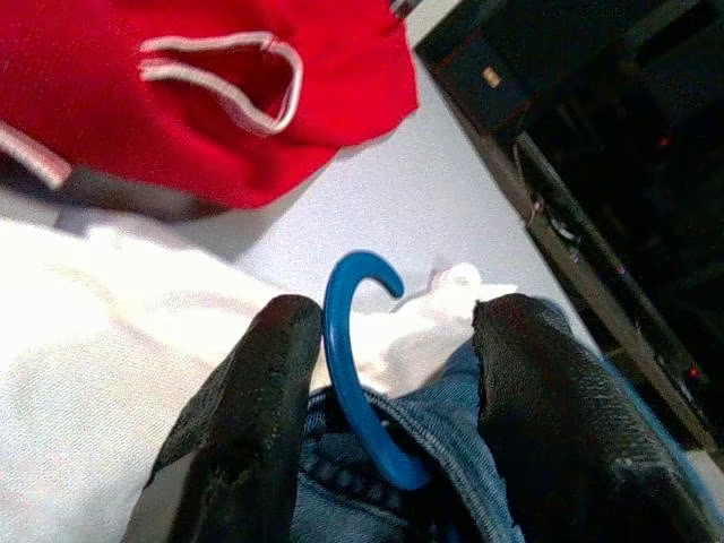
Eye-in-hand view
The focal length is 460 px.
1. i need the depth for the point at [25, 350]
It's about 95 mm away.
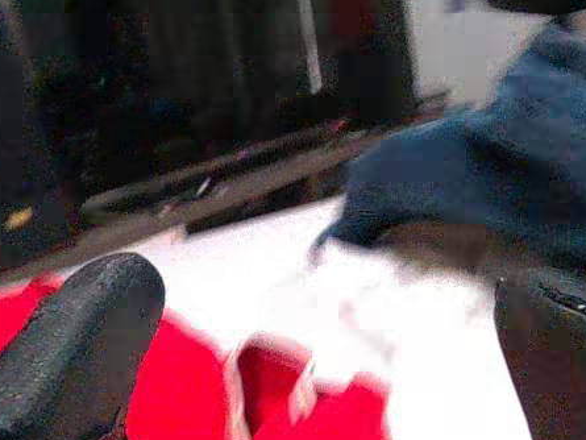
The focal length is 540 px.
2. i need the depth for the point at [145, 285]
It's about 95 mm away.
